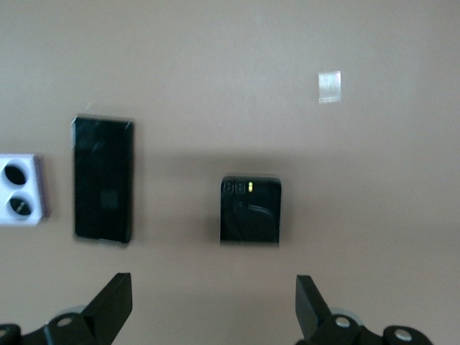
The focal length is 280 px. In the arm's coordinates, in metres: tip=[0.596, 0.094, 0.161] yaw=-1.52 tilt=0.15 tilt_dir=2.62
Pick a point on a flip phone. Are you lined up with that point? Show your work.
Flip phone: at (250, 210)
Going straight down, the gripper lands at: (234, 200)
Error right in the image ≈ 0.017 m
Error up in the image ≈ -0.011 m
Image right, in the arm's axes = (cos(yaw), sin(yaw)) = (cos(-1.52), sin(-1.52)) = (0.051, -0.999)
Image up, in the arm's axes = (-sin(yaw), cos(yaw)) = (0.999, 0.051)
Move = error right × image right + error up × image up = 0.017 × (0.051, -0.999) + (-0.011) × (0.999, 0.051) = (-0.010, -0.018) m
Target = tip + move = (0.596, 0.094) + (-0.010, -0.018) = (0.586, 0.076) m
Distance to move = √((-0.010)² + (-0.018)²) = 0.021 m
Lined up (within 0.02 m)? 0.021 ≥ 0.02, so no
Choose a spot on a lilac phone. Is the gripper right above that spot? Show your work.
Lilac phone: at (21, 200)
Going straight down, the gripper lands at: (234, 200)
Error right in the image ≈ -0.264 m
Error up in the image ≈ -0.001 m
Image right, in the arm's axes = (cos(yaw), sin(yaw)) = (cos(-1.52), sin(-1.52)) = (0.051, -0.999)
Image up, in the arm's axes = (-sin(yaw), cos(yaw)) = (0.999, 0.051)
Move = error right × image right + error up × image up = -0.264 × (0.051, -0.999) + (-0.001) × (0.999, 0.051) = (-0.014, 0.264) m
Target = tip + move = (0.596, 0.094) + (-0.014, 0.264) = (0.582, 0.358) m
Distance to move = √((-0.014)² + 0.264²) = 0.264 m
Lined up (within 0.02 m)? 0.264 ≥ 0.02, so no
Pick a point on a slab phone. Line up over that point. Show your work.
Slab phone: at (103, 180)
Going straight down, the gripper lands at: (234, 200)
Error right in the image ≈ -0.158 m
Error up in the image ≈ 0.023 m
Image right, in the arm's axes = (cos(yaw), sin(yaw)) = (cos(-1.52), sin(-1.52)) = (0.051, -0.999)
Image up, in the arm's axes = (-sin(yaw), cos(yaw)) = (0.999, 0.051)
Move = error right × image right + error up × image up = -0.158 × (0.051, -0.999) + 0.023 × (0.999, 0.051) = (0.015, 0.159) m
Target = tip + move = (0.596, 0.094) + (0.015, 0.159) = (0.611, 0.253) m
Distance to move = √(0.015² + 0.159²) = 0.160 m
Already lined up (within 0.02 m)? 0.160 ≥ 0.02, so no
